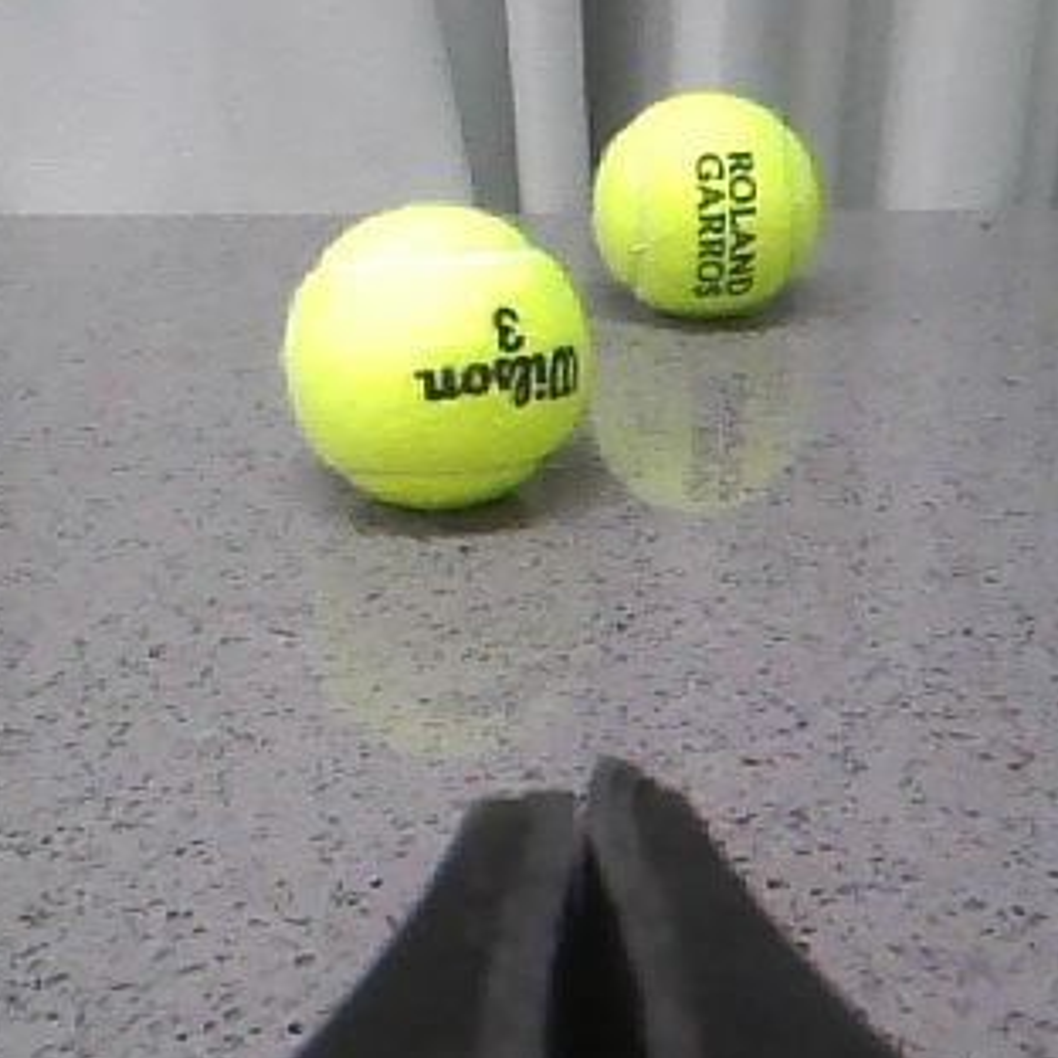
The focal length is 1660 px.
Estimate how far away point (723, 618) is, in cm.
33.3
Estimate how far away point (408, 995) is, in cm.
8.9
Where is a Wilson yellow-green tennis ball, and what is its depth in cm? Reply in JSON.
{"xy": [432, 320], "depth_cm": 34.6}
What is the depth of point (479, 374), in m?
0.348
